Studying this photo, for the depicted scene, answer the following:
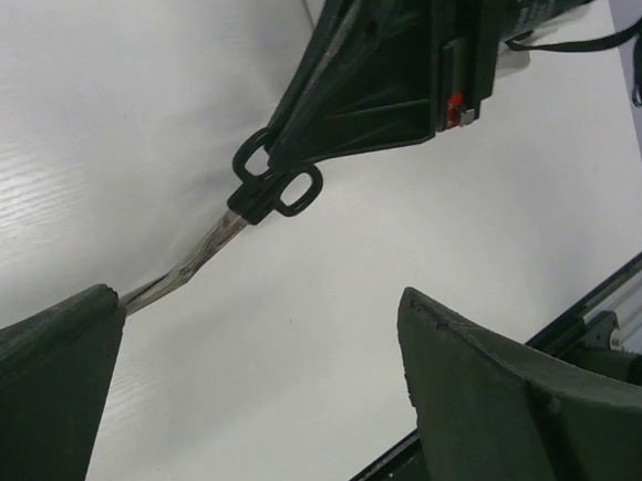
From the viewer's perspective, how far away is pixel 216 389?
12.11 inches

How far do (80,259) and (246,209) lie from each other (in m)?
0.102

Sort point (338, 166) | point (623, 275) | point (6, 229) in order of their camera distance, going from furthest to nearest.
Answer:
1. point (623, 275)
2. point (338, 166)
3. point (6, 229)

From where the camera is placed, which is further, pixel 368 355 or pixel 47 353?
pixel 368 355

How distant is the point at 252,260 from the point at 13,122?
0.165 meters

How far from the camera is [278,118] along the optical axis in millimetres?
236

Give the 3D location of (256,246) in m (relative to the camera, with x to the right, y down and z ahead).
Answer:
(-0.045, 0.004, 0.329)

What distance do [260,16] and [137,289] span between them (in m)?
0.210

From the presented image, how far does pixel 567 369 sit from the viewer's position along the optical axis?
0.288 feet

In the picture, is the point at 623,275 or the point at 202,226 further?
the point at 623,275

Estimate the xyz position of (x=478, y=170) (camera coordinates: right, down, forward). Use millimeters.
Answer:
(148, -66, 473)

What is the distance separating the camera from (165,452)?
0.938 ft

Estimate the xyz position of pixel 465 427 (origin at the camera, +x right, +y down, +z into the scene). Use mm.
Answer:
(26, 34, 90)

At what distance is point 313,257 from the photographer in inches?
14.07

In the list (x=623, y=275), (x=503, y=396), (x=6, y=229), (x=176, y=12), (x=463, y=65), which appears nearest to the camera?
(x=503, y=396)

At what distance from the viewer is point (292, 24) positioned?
35.4 cm

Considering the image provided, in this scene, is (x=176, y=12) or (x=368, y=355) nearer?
(x=176, y=12)

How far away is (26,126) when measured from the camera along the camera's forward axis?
247 millimetres

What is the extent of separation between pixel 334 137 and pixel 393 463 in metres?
0.287

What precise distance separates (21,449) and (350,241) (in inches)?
12.15

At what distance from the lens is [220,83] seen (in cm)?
31.8

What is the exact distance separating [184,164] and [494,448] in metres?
0.263

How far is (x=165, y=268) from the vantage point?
0.291 m
